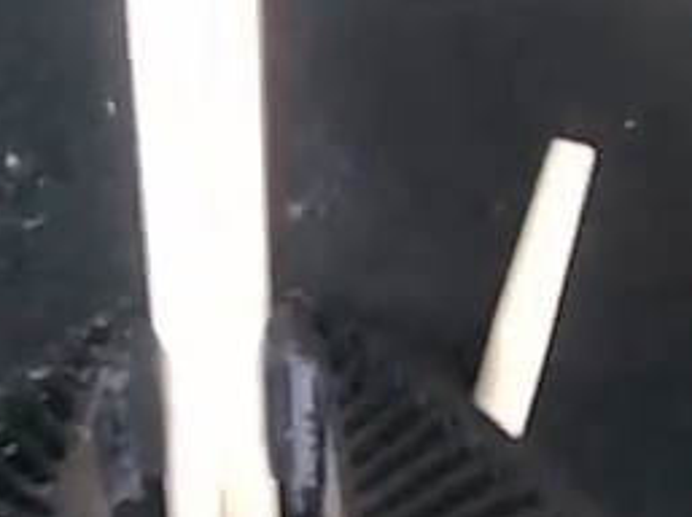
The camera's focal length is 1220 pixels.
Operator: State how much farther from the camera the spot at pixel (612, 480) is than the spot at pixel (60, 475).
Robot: 1.9 inches.
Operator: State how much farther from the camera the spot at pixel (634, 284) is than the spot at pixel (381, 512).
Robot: 1.5 inches.
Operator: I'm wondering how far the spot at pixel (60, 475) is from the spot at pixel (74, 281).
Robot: 1.0 inches.
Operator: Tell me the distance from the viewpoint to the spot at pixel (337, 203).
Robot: 4.9 inches.
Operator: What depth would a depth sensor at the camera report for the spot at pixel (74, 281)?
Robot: 4.8 inches.
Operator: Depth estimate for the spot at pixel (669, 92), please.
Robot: 5.2 inches.
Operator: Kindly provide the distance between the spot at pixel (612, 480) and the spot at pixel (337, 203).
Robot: 2.0 inches.
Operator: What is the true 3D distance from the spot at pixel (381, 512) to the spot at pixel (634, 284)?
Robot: 2.1 inches.
